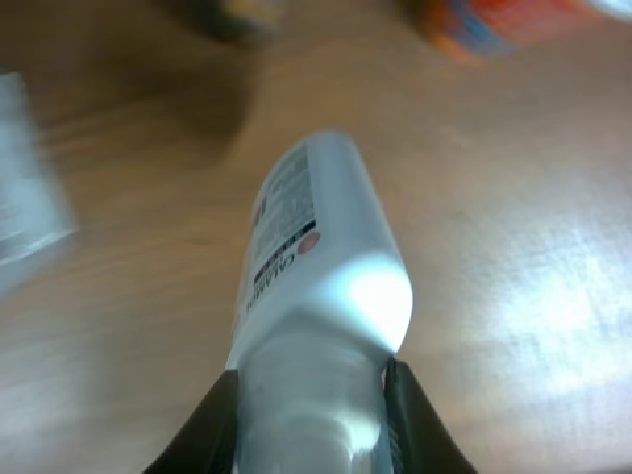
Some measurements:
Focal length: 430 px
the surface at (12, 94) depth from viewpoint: 233 mm
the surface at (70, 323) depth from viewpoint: 273 mm
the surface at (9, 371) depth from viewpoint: 285 mm
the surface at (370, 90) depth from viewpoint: 230 mm
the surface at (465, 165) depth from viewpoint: 240 mm
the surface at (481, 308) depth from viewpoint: 263 mm
